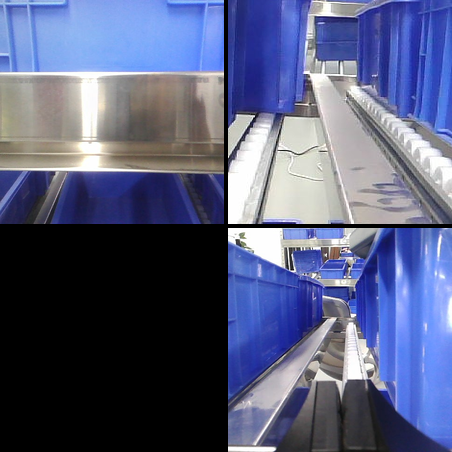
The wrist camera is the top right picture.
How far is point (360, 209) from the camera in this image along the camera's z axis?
0.288 meters

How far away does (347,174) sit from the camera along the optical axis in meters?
0.364

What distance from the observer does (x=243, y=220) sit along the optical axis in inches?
11.91

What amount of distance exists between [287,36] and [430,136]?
236 millimetres

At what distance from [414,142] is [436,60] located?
10.4cm

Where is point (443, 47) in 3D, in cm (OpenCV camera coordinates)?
(10.4, -6.5, 48.9)

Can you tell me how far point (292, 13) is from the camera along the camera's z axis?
63.2 centimetres

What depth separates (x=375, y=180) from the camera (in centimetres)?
33.0

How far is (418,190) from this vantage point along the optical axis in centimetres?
39.8

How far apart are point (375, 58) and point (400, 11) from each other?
6.02 inches

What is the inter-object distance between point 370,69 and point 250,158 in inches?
16.81

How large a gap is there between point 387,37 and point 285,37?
149 mm

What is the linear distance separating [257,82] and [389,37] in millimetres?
193

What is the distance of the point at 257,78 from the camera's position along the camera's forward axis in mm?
628

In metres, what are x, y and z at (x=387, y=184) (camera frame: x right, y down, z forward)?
(0.030, 0.047, 0.309)

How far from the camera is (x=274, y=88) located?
2.060ft

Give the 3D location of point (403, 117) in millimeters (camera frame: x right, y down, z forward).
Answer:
(79, 7, 602)

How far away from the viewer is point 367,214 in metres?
0.279
